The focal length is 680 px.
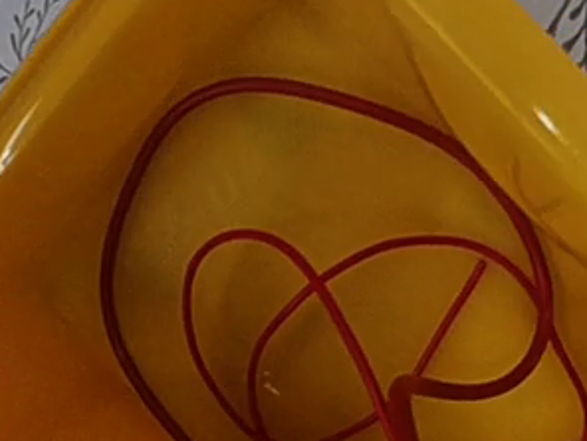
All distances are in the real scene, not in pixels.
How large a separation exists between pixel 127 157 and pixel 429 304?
75 mm

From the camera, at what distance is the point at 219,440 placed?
0.519 feet

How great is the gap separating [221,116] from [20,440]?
0.08 meters

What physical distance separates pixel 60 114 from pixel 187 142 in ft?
0.13

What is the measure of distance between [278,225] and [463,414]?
5.9 cm

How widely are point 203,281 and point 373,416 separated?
0.05 meters

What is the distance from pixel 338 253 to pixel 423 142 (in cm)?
3.1

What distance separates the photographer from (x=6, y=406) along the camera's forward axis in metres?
0.13

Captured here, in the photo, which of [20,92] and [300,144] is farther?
[300,144]

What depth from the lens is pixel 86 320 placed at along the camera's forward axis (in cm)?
16.2

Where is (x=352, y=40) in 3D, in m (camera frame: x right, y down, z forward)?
(0.012, -0.038, 0.140)

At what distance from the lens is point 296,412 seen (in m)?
0.15

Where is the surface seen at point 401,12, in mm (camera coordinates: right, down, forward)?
(12, -23, 71)

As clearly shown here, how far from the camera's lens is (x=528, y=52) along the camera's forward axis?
0.07 meters

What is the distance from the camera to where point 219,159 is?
0.498 feet

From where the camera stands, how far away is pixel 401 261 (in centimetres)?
14.5

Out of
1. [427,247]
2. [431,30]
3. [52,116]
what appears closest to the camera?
[431,30]

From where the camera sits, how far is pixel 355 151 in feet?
0.48

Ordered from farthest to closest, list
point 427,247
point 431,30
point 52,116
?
point 427,247, point 52,116, point 431,30

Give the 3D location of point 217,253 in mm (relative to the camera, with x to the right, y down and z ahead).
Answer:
(-17, 7, 154)

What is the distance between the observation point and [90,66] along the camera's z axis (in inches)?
4.54

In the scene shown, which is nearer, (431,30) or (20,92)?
(431,30)

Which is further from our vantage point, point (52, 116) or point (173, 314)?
point (173, 314)
